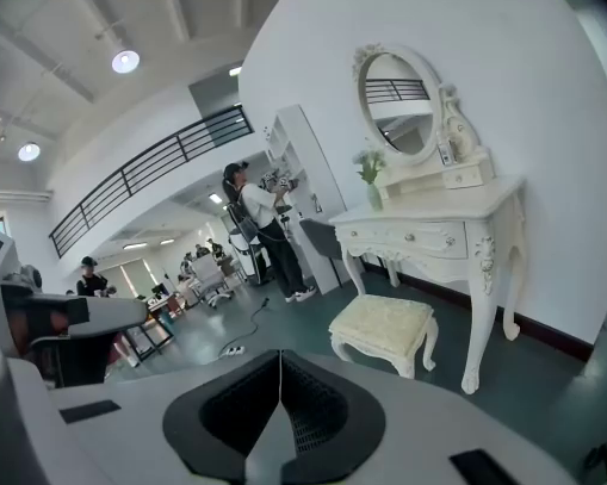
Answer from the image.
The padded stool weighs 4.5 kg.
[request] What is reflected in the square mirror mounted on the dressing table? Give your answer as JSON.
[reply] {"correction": "the mirror on the dressing table is oval, not square", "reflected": "a dark railing"}
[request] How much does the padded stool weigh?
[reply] 4.5 kg
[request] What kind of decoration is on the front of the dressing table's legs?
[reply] The legs have raised, carved ornamental scrollwork.
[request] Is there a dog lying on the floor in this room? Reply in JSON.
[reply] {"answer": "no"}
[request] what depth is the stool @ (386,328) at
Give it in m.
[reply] 0.60 m
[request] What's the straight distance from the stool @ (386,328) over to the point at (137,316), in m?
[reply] 0.72 m
